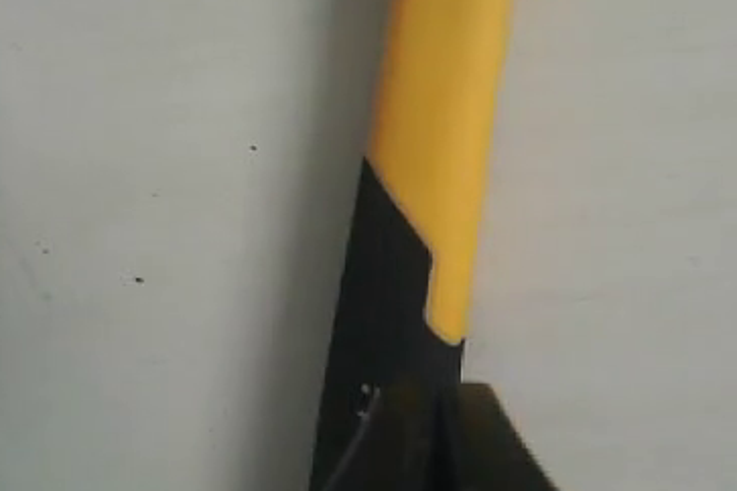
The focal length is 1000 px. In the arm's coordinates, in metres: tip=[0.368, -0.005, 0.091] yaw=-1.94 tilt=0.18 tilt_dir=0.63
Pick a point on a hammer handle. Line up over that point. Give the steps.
Hammer handle: pixel (409, 276)
Where the gripper would land: (502, 210)
Gap right in the image ~ -0.018 m
Gap up in the image ~ -0.009 m
Image right, in the arm's axes = (cos(yaw), sin(yaw)) = (cos(-1.94), sin(-1.94)) = (-0.361, -0.933)
Image up, in the arm's axes = (-sin(yaw), cos(yaw)) = (0.933, -0.361)
Move = gap right * image right + gap up * image up = -0.018 * (-0.361, -0.933) + (-0.009) * (0.933, -0.361) = (-0.002, 0.020) m
New position = tip + move = (0.368, -0.005) + (-0.002, 0.020) = (0.366, 0.015) m
Distance to move = sqrt((-0.002)**2 + 0.020**2) = 0.02010 m
Already lined up (within 0.02 m)? 0.02010 >= 0.02, so no
